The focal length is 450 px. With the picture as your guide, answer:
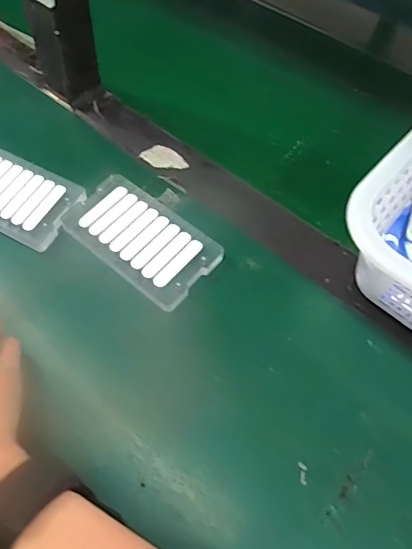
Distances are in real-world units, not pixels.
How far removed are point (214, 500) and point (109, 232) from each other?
0.687 ft

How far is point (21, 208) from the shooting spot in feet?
1.212

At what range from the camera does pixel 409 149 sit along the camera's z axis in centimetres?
32.6

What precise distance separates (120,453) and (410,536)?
0.181 metres

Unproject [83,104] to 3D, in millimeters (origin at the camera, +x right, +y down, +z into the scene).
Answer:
(-124, -169, 437)

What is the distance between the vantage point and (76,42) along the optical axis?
0.396 metres

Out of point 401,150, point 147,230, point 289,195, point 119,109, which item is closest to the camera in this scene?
point 401,150

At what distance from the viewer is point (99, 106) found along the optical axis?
43.9cm

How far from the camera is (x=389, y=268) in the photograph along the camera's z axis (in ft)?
0.979

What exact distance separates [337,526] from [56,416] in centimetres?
18.5

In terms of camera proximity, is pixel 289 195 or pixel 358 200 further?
pixel 289 195

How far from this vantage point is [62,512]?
194mm

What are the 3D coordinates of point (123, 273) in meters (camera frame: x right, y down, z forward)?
(-0.065, -0.001, 0.339)

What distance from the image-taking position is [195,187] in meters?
0.399

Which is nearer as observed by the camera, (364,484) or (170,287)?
(364,484)

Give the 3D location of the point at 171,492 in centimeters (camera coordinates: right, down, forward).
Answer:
(-2.3, 13.6, 27.8)

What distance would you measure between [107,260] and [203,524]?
19.4 centimetres

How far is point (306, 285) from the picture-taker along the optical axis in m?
0.358

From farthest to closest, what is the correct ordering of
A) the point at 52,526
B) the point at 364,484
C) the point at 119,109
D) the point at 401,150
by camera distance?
the point at 119,109, the point at 401,150, the point at 364,484, the point at 52,526

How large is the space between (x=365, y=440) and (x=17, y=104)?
1.417 feet

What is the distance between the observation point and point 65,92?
42.7 cm

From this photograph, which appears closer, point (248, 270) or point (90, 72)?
point (248, 270)
